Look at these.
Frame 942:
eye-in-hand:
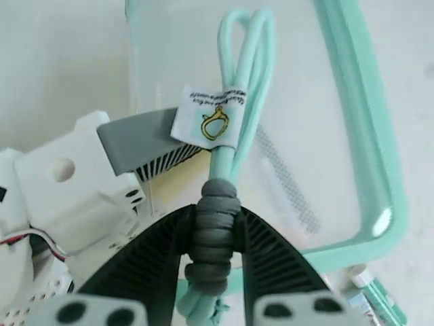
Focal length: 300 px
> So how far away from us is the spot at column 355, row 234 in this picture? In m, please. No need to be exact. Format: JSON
{"estimate_m": 0.30}
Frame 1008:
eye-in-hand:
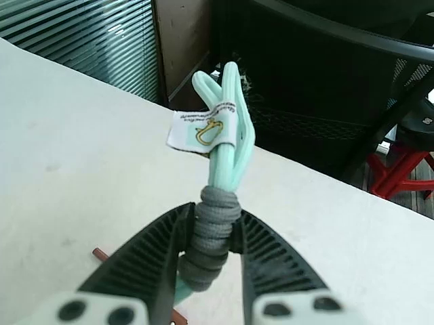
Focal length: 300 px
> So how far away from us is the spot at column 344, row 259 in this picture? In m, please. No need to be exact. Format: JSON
{"estimate_m": 0.42}
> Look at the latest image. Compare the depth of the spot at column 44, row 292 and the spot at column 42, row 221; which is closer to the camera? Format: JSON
{"estimate": "spot at column 44, row 292"}
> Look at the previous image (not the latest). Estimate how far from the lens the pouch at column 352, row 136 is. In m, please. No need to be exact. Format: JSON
{"estimate_m": 0.32}
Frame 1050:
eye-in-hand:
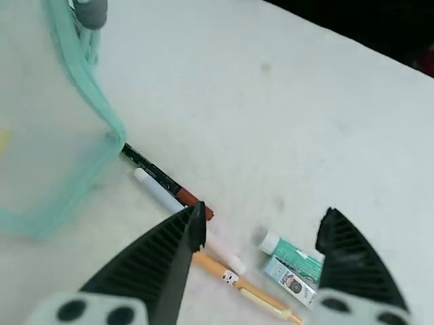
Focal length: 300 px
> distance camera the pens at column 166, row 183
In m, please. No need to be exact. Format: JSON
{"estimate_m": 0.31}
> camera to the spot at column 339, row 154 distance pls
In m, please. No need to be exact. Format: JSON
{"estimate_m": 0.34}
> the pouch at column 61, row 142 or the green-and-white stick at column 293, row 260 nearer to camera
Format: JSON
{"estimate": "green-and-white stick"}
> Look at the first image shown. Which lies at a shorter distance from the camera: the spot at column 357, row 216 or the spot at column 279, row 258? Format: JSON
{"estimate": "spot at column 279, row 258"}
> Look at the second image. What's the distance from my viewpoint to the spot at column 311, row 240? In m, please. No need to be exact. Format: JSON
{"estimate_m": 0.43}
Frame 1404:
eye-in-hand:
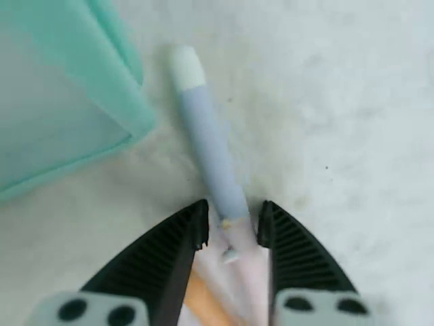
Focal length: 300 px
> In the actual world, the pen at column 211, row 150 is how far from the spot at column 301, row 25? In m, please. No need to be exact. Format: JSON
{"estimate_m": 0.06}
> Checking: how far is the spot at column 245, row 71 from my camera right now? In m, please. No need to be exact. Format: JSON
{"estimate_m": 0.11}
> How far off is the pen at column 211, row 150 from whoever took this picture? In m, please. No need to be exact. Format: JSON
{"estimate_m": 0.11}
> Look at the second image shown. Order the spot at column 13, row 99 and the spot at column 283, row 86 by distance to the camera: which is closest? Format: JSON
{"estimate": "spot at column 13, row 99"}
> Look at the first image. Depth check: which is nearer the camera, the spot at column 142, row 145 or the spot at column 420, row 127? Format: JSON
{"estimate": "spot at column 142, row 145"}
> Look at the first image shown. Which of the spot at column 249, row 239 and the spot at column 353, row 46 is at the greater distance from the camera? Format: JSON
{"estimate": "spot at column 353, row 46"}
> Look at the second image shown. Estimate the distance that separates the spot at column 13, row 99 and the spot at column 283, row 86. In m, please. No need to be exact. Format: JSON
{"estimate_m": 0.51}
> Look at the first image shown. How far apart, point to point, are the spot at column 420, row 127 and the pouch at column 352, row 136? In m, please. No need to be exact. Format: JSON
{"estimate_m": 0.07}
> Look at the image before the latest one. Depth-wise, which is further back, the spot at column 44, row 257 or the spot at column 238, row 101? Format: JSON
{"estimate": "spot at column 238, row 101"}
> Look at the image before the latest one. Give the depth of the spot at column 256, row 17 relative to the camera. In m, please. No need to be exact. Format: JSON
{"estimate_m": 0.42}
